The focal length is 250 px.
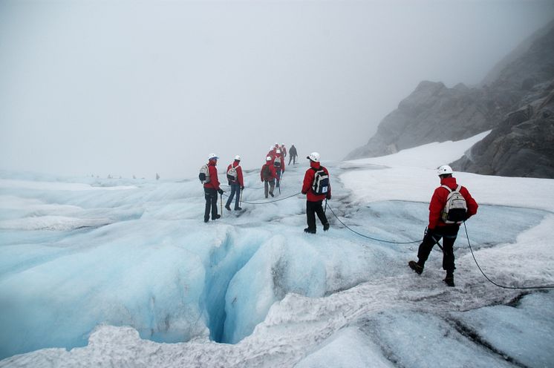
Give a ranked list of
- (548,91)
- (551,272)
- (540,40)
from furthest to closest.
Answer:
(540,40)
(548,91)
(551,272)

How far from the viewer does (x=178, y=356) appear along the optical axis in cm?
438

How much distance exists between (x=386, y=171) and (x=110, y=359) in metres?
18.7

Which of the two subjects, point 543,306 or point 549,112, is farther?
point 549,112

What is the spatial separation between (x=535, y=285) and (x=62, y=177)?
33.9 metres

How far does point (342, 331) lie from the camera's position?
4.13 metres

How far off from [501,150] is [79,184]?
36.0 meters

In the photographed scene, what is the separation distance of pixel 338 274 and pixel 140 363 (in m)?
4.25

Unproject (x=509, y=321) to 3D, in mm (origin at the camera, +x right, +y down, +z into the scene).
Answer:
(3813, 2263, 4129)

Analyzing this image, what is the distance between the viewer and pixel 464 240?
305 inches

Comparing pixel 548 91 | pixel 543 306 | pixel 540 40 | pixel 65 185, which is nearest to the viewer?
pixel 543 306

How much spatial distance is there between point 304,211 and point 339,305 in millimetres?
6226

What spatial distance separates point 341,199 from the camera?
1266cm

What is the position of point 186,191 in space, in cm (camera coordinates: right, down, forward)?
(-601, 52, 1673)

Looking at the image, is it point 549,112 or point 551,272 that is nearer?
point 551,272

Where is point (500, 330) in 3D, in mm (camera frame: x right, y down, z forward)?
(3510, 2299, 3939)

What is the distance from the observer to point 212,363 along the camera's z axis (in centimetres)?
421

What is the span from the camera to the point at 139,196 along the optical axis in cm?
1672

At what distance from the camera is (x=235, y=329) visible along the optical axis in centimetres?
541

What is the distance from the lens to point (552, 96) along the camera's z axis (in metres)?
19.6

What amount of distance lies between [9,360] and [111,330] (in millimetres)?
1369

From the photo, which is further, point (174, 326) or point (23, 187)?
point (23, 187)

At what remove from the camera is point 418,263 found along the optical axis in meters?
6.02
